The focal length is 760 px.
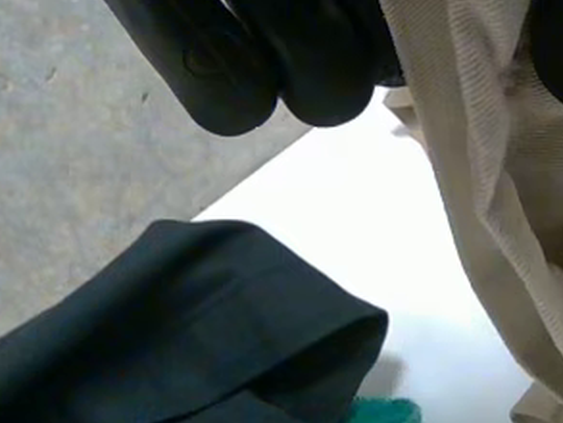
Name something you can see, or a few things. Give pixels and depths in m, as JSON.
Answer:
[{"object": "dark garment", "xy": [85, 379], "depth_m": 0.305}]

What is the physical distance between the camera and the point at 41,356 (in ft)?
0.940

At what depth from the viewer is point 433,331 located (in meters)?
0.333

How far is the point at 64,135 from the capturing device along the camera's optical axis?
1.915ft

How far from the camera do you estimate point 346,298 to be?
297mm

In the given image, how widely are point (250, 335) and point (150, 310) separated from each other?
3.9 cm

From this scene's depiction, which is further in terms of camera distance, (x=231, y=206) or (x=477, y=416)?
(x=231, y=206)

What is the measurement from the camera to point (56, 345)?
28.7cm

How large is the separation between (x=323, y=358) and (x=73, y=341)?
91 millimetres

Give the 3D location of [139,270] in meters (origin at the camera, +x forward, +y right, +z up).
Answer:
(0.290, -0.050, -0.021)

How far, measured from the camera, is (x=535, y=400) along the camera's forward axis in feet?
0.886

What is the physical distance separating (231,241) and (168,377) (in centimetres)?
5.7

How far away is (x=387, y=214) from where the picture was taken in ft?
1.445

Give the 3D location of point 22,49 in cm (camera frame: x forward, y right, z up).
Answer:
(55.6, -17.9, 11.5)

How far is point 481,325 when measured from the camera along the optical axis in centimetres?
31.9

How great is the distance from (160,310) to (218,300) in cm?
2.2

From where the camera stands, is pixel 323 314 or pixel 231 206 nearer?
pixel 323 314
